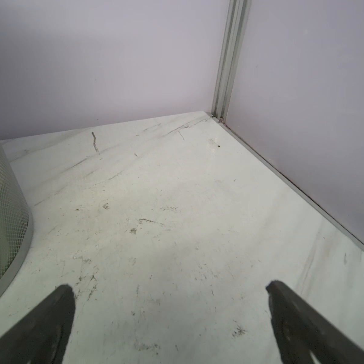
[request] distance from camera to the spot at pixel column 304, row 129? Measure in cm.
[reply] Around 37.9 centimetres
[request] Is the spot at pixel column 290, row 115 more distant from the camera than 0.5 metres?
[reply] No
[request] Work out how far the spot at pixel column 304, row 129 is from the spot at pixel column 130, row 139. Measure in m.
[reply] Around 0.323 metres
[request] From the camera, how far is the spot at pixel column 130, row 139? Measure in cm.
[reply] Around 40.2 centimetres
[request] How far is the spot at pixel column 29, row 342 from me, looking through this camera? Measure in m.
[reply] Around 0.066 metres
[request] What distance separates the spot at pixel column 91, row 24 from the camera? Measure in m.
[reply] Around 0.342 metres
